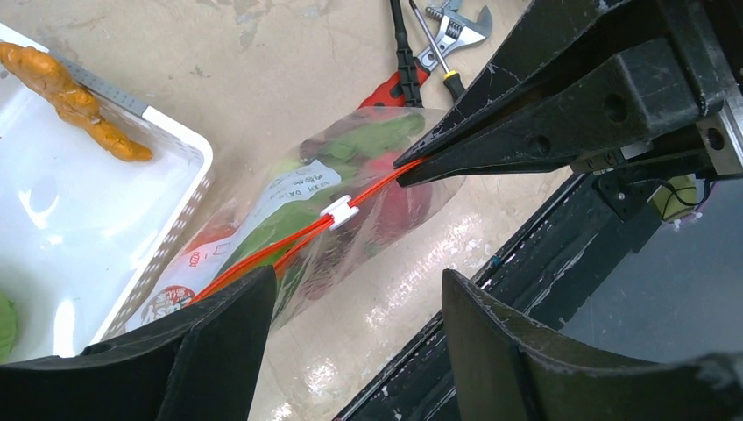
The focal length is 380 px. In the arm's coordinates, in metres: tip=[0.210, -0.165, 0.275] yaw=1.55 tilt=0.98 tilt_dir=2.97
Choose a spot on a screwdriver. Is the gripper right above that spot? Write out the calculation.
Screwdriver: pixel (452, 81)
Going straight down, the gripper lands at: (314, 265)
Error right in the picture ≈ 0.153 m
Error up in the picture ≈ 0.215 m
Picture right, in the arm's axes = (cos(yaw), sin(yaw)) = (cos(1.55), sin(1.55)) = (0.021, 1.000)
Picture up, in the arm's axes = (-sin(yaw), cos(yaw)) = (-1.000, 0.021)
Move = error right × picture right + error up × picture up = 0.153 × (0.021, 1.000) + 0.215 × (-1.000, 0.021) = (-0.212, 0.158) m
Target = tip + move = (0.210, -0.165) + (-0.212, 0.158) = (-0.002, -0.007) m
Distance to move = √((-0.212)² + 0.158²) = 0.264 m
Lined up (within 0.02 m)? 0.264 ≥ 0.02, so no
